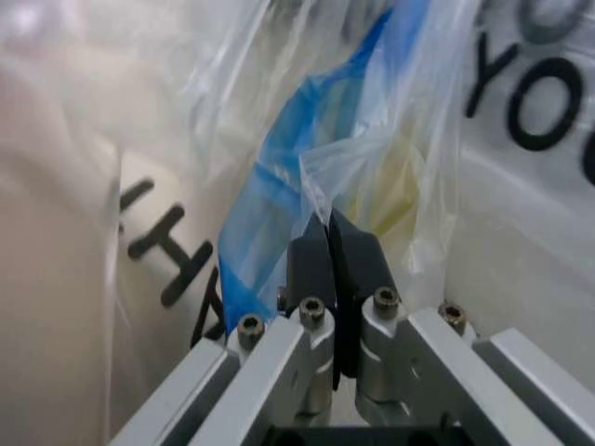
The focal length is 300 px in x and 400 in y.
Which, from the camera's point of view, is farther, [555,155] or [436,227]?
[436,227]

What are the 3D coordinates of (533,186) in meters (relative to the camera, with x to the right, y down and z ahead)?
(0.111, -0.014, 0.139)

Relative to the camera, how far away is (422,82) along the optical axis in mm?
160

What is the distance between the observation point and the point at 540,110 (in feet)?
0.432

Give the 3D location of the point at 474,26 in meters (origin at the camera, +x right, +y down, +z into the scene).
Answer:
(0.090, -0.075, 0.149)

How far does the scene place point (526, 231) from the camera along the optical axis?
146mm

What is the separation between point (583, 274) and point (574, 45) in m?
0.073

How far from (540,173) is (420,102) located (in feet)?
0.197

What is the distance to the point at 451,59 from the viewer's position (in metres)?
0.159

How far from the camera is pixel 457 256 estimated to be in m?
0.178

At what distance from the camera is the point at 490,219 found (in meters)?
0.158

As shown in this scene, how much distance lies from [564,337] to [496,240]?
0.044m

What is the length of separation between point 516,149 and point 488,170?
0.015 metres

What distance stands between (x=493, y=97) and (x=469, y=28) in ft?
0.098

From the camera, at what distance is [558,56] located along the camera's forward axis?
12.5 centimetres

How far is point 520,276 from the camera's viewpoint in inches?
6.01

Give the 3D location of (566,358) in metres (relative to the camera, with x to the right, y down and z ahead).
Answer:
(0.132, 0.048, 0.145)

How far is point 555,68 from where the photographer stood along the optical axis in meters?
0.126

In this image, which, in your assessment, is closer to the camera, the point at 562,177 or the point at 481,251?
the point at 562,177

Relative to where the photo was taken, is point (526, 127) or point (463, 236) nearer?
point (526, 127)
